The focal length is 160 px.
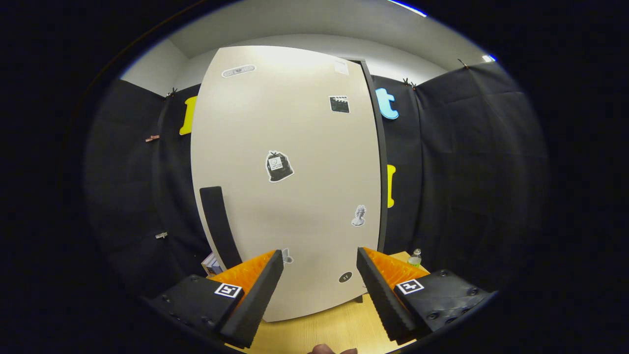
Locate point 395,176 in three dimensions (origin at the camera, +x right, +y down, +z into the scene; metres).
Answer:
(0.473, -0.050, 0.907)

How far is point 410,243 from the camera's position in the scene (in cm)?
99.3

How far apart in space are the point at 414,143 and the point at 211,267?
4.297 ft

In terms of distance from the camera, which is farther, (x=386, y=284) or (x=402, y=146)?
(x=402, y=146)

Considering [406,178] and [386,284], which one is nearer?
[386,284]

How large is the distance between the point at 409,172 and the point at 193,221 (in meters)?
1.365

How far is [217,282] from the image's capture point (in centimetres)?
7.2

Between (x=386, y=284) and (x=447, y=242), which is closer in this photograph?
(x=386, y=284)

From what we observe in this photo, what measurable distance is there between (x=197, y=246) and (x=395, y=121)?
5.040 feet

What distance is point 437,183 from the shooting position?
849mm

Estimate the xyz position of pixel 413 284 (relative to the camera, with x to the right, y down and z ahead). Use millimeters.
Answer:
(61, 74, 69)

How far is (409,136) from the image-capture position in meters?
0.888

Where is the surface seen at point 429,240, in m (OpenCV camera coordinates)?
(0.789, 0.465, 0.875)

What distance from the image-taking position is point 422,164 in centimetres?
91.9

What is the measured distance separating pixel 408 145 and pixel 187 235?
1.538 meters

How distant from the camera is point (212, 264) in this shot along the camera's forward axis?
42.0 cm

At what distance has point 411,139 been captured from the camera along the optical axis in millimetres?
892

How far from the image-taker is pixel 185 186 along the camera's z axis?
27.50 inches

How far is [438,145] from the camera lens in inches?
31.76

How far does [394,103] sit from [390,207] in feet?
2.551

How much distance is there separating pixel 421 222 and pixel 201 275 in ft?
5.263
